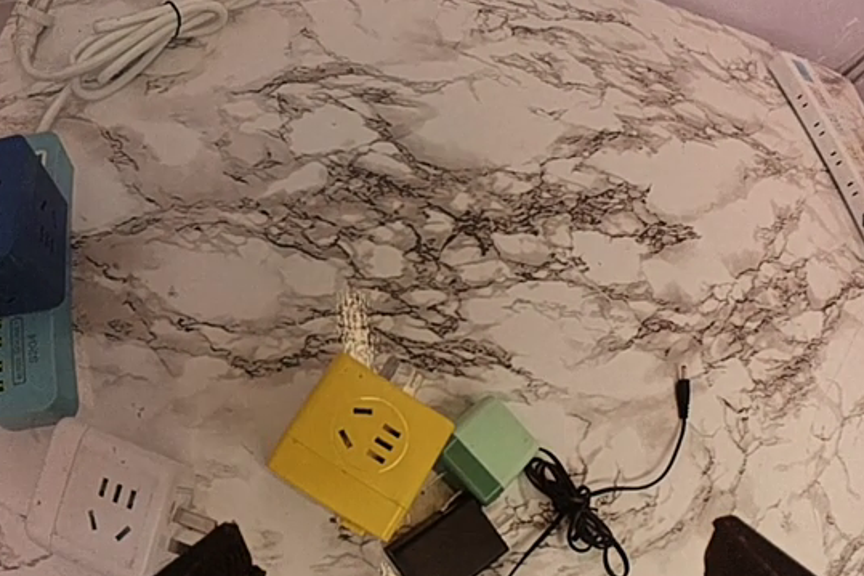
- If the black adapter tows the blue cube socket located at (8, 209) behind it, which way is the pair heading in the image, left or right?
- Right
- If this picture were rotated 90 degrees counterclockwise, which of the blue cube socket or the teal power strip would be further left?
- The blue cube socket
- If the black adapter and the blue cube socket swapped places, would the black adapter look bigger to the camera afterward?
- Yes
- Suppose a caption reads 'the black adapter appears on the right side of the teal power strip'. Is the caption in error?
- No
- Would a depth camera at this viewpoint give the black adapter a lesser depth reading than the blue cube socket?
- No
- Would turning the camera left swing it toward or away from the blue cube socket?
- Toward
